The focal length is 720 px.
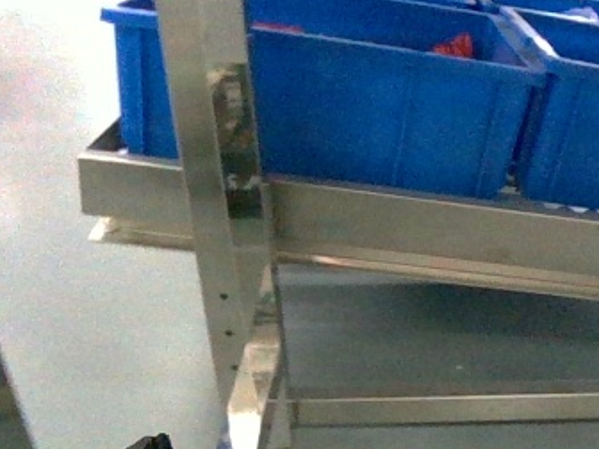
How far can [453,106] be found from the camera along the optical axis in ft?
2.636

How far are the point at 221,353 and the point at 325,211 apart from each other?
206 millimetres

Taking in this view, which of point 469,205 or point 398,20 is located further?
point 398,20

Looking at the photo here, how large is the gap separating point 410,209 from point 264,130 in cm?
19.0

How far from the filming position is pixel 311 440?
0.913 meters

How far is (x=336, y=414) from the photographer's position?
0.887 m

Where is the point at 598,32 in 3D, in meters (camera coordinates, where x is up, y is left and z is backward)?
(0.298, -0.463, -1.088)

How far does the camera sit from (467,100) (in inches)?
31.48

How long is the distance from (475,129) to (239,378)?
0.383 m

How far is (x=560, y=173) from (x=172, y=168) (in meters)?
0.450

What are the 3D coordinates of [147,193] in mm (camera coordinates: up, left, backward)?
(32, 165, -821)

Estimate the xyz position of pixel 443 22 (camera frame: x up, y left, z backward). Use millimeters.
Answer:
(302, -217, -1082)

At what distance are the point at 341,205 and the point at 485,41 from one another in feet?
1.394

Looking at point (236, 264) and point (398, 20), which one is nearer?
point (236, 264)

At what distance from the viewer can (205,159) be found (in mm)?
739

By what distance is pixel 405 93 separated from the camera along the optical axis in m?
0.802

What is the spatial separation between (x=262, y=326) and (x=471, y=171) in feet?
1.006

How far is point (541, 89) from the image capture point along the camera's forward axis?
0.815m

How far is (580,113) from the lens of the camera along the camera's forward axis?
800 mm

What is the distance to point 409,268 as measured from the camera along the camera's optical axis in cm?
84.1
